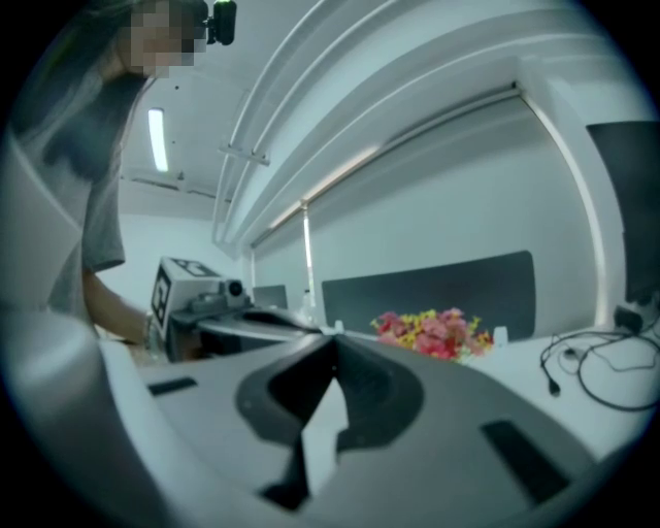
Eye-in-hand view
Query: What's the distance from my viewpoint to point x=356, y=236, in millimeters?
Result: Approximately 948 mm
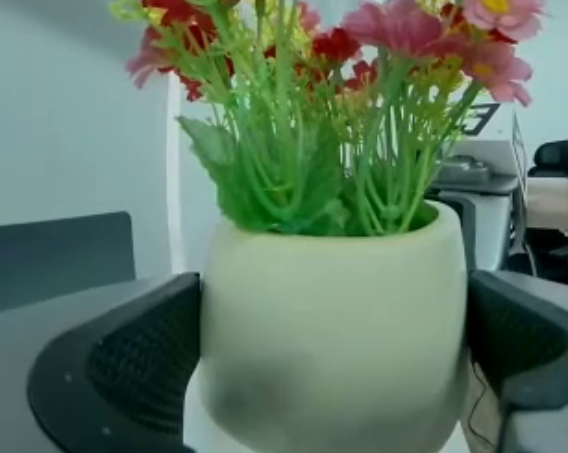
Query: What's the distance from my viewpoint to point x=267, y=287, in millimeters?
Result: Approximately 82 mm
